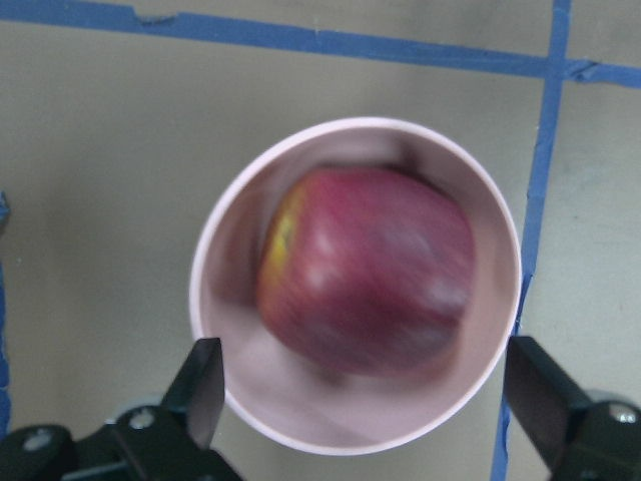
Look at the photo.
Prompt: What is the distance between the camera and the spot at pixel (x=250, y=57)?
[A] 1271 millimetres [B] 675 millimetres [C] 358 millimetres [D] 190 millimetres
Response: D

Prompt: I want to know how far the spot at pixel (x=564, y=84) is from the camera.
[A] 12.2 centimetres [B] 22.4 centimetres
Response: B

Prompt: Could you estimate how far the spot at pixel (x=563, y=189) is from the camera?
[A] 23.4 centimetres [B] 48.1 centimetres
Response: A

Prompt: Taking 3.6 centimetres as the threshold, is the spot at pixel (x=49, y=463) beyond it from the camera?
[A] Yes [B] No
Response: A

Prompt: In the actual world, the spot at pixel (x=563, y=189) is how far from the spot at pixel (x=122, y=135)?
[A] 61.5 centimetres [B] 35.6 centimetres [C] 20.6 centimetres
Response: C

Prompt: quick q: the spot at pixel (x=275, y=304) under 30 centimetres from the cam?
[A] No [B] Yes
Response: B

